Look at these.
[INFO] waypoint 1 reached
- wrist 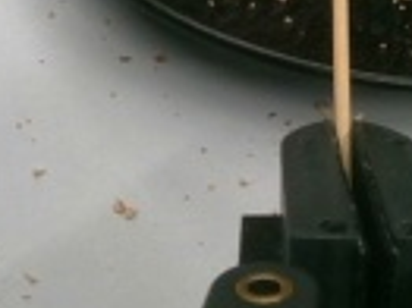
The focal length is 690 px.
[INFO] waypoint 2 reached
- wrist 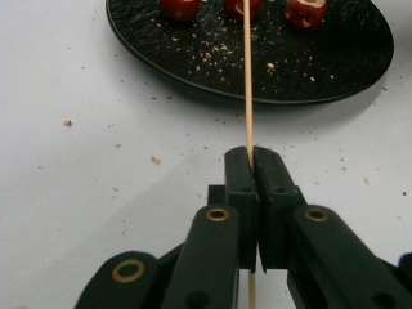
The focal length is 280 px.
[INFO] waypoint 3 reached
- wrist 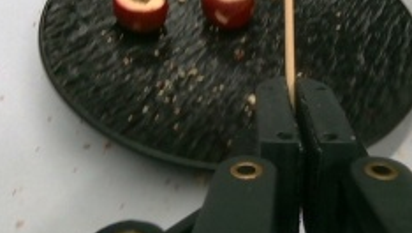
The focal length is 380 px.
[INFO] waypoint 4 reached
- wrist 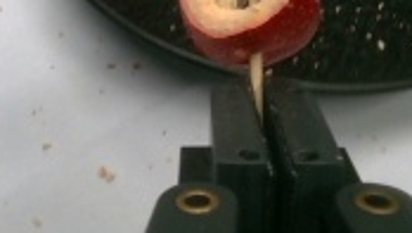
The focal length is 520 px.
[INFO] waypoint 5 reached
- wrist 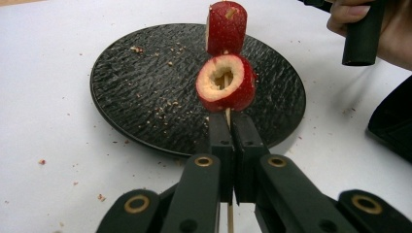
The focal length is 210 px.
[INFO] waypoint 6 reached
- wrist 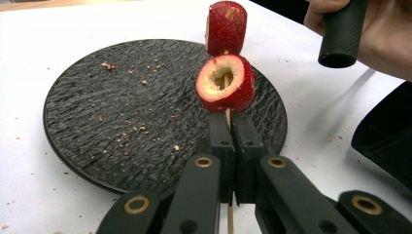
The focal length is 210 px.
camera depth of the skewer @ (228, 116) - 10 centimeters
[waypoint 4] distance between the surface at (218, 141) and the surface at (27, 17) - 15 centimeters
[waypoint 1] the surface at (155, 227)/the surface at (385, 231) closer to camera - the surface at (385, 231)
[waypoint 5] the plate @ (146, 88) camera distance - 20 centimeters
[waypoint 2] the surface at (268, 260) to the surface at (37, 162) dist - 12 centimeters
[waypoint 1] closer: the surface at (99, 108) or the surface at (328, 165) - the surface at (328, 165)
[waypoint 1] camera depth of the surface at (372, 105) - 18 centimeters
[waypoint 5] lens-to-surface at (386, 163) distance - 19 centimeters
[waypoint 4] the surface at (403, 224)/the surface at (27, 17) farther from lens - the surface at (27, 17)
